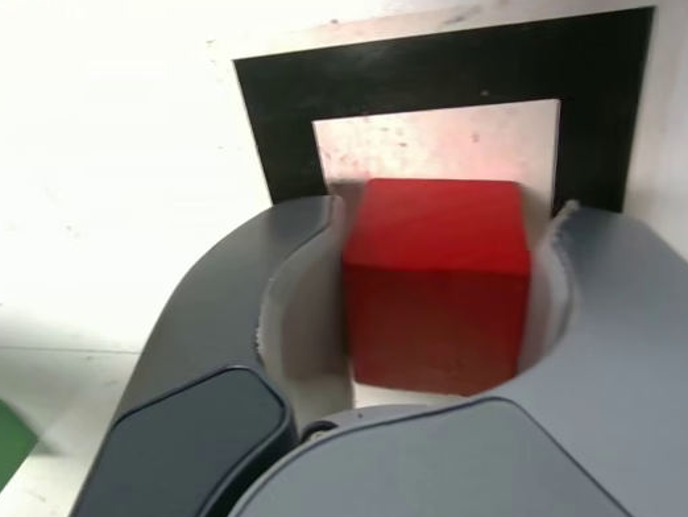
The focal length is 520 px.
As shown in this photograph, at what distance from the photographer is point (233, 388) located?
71 millimetres

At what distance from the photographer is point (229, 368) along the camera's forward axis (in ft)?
0.244

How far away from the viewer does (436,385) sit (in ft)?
0.421

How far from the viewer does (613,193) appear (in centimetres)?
13.3

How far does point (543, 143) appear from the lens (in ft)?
0.424

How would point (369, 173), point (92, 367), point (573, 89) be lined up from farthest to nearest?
1. point (92, 367)
2. point (369, 173)
3. point (573, 89)

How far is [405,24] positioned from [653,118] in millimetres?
63

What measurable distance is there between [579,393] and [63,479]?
1.076 feet

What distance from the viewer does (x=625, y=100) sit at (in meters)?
0.120

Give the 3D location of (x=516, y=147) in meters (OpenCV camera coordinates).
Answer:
(0.044, -0.028, 0.131)

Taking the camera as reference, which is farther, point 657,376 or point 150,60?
point 150,60

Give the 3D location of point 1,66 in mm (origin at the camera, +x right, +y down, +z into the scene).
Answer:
(-98, -55, 145)

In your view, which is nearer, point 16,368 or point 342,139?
point 342,139

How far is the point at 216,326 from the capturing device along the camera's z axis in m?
0.082

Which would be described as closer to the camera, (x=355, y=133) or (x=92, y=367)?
(x=355, y=133)

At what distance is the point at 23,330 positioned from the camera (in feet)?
0.718

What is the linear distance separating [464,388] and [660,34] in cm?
9.1

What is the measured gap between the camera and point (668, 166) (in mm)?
127

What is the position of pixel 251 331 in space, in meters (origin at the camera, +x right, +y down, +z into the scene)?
(-0.014, 0.011, 0.080)

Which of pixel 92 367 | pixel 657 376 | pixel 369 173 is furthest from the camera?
pixel 92 367

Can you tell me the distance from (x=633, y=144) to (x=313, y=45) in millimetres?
82

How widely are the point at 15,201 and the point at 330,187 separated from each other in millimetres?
112

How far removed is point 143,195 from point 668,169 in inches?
5.87
